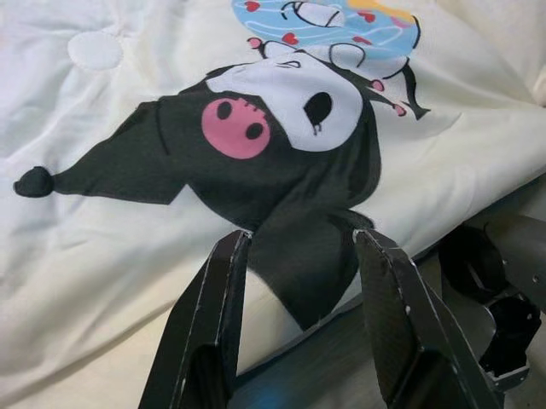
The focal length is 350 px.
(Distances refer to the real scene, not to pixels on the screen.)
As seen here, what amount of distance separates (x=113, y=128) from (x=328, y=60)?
5.70 inches

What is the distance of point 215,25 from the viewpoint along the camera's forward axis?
26.0 centimetres

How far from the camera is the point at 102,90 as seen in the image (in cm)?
22.3

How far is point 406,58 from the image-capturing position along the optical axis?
26.5cm

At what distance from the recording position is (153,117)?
197 mm

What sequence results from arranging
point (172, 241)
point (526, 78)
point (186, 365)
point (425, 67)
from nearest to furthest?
1. point (186, 365)
2. point (172, 241)
3. point (425, 67)
4. point (526, 78)

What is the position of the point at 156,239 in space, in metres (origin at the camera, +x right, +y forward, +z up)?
(-0.057, 0.166, -0.016)

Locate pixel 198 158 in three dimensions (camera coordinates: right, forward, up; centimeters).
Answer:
(-4.0, 18.0, 2.5)

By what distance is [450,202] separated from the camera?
0.722 ft

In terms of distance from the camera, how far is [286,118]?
19.6 cm

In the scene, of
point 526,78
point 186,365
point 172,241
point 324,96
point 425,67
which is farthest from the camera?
point 526,78

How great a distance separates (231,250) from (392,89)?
209 millimetres

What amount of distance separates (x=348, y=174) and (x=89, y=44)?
0.205m

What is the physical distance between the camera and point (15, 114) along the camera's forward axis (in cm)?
20.3

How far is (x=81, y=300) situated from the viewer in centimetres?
16.3

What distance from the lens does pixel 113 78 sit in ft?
0.751

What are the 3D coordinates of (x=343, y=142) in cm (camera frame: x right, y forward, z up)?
(4.0, 20.9, 3.9)

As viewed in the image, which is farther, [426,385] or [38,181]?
[38,181]

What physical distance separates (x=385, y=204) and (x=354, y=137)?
0.045 metres

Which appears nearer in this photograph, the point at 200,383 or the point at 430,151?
the point at 200,383

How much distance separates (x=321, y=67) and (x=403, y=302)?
0.594ft

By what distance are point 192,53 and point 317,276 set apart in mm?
175

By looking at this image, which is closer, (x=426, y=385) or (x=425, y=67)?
(x=426, y=385)
